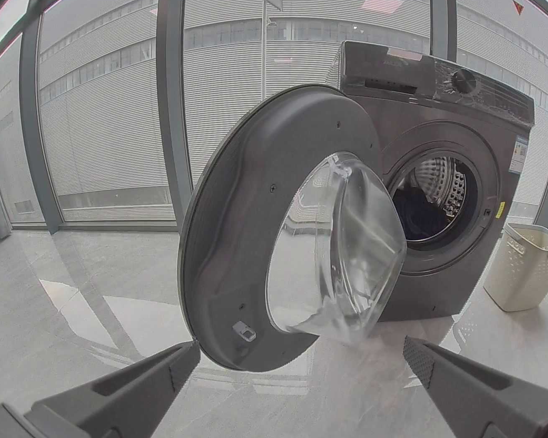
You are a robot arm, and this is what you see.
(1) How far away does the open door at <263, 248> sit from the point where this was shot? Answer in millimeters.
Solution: 205
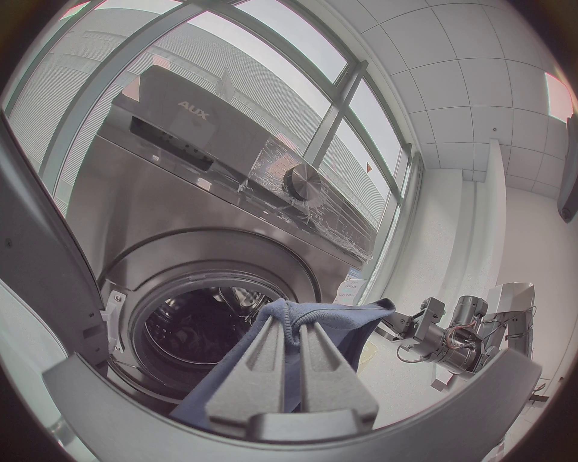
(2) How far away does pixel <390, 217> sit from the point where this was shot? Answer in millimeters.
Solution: 1957
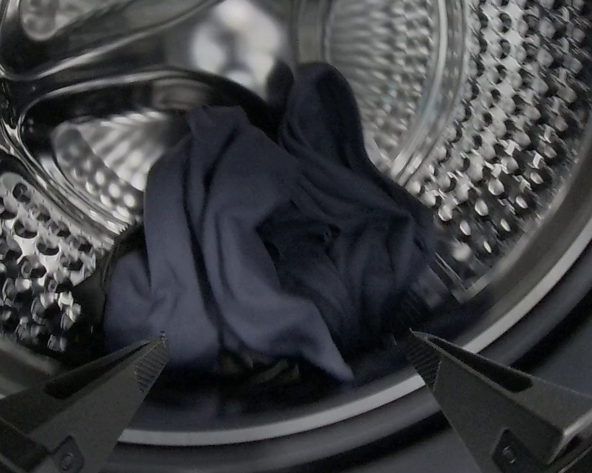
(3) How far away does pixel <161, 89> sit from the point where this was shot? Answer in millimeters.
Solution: 164
